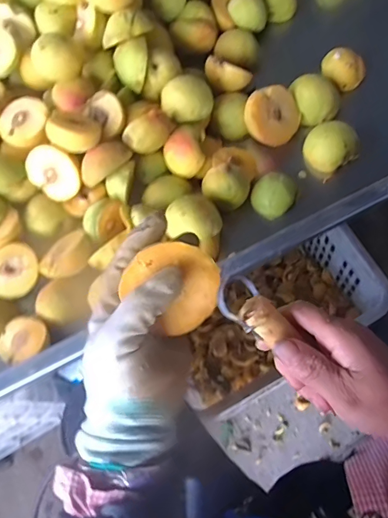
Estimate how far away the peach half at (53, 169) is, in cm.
51.6
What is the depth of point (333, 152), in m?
0.522
